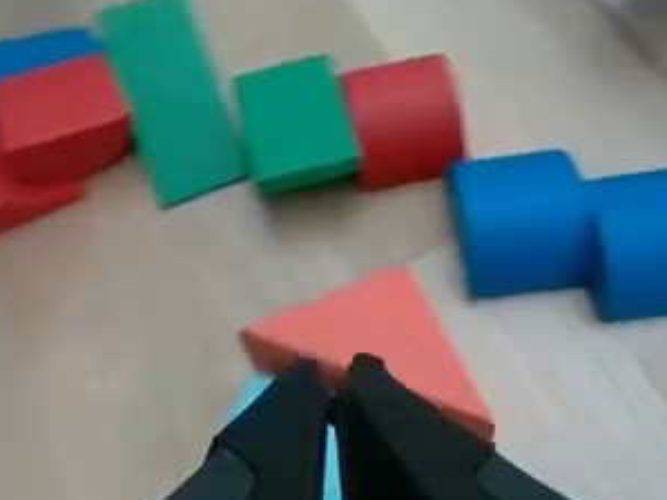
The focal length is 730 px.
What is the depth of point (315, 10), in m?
0.250
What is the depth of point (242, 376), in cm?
19.2
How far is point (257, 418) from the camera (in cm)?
8.1
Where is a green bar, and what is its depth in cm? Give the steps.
Position in the image: (186, 141)
Endpoints: (131, 109), (216, 82)
Span in the image = √((216 − 131)² + (109 − 82)²) = 89 px
Actual span ≈ 2.7 cm
Depth = focal length × actual span / span in the image = 730 × 2.7 / 89 = 22.1 cm
